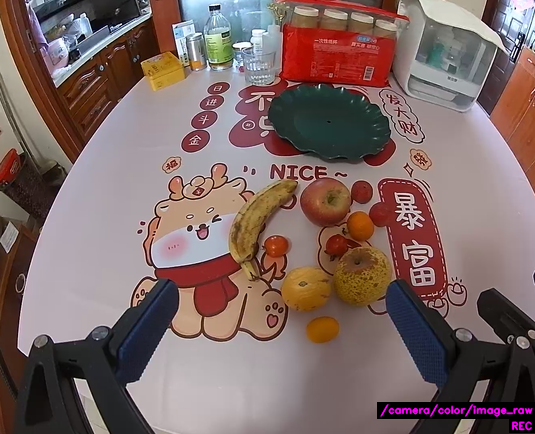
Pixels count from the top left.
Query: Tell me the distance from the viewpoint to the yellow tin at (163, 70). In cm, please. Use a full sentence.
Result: Measured from the camera, the yellow tin at (163, 70) is 52.6 centimeters away.
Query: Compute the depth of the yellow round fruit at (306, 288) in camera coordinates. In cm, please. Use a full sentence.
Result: The estimated depth of the yellow round fruit at (306, 288) from the camera is 23.9 centimeters.
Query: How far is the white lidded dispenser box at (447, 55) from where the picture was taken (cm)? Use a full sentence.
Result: The depth of the white lidded dispenser box at (447, 55) is 38.7 centimeters.
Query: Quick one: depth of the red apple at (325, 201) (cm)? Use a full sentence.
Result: The camera sees the red apple at (325, 201) at a depth of 29.0 centimeters.
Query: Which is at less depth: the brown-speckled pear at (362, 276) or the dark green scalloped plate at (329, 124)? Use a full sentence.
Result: Between the brown-speckled pear at (362, 276) and the dark green scalloped plate at (329, 124), the lens is nearest to the brown-speckled pear.
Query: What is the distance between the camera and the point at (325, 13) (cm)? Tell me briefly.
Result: The camera depth at the point at (325, 13) is 39.0 centimeters.
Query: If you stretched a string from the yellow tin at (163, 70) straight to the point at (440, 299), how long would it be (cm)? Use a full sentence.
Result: The vector from the yellow tin at (163, 70) to the point at (440, 299) has a length of 76.0 centimeters.
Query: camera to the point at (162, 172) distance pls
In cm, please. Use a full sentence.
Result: Looking through the camera, the point at (162, 172) is about 39.0 centimeters away.
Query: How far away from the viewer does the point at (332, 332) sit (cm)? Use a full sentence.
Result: The point at (332, 332) appears at a camera distance of 23.6 centimeters.
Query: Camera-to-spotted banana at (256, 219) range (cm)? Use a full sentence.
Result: Looking through the camera, the spotted banana at (256, 219) is about 30.4 centimeters away.
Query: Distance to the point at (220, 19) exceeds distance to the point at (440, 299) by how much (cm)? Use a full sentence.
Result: From the viewpoint, the point at (220, 19) is farther than the point at (440, 299) by approximately 21.1 centimeters.
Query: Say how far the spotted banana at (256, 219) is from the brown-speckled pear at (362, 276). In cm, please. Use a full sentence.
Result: Going straight from the spotted banana at (256, 219) to the brown-speckled pear at (362, 276) covers 14.3 centimeters.
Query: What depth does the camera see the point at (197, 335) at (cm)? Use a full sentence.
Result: Along the camera's viewing axis, the point at (197, 335) is 25.9 centimeters out.
